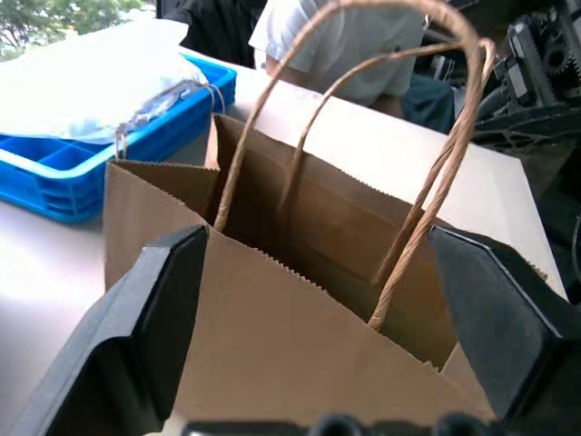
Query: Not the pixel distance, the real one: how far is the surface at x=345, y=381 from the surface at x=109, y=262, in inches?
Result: ~5.6 in
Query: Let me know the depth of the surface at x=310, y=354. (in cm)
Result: I'd say 15.3 cm.
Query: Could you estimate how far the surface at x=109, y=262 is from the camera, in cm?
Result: I'd say 20.1 cm.
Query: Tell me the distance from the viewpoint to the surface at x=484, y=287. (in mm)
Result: 78 mm or so.
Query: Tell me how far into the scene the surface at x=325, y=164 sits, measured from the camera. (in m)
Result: 0.256 m or so.
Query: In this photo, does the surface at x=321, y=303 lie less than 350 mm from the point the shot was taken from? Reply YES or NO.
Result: YES
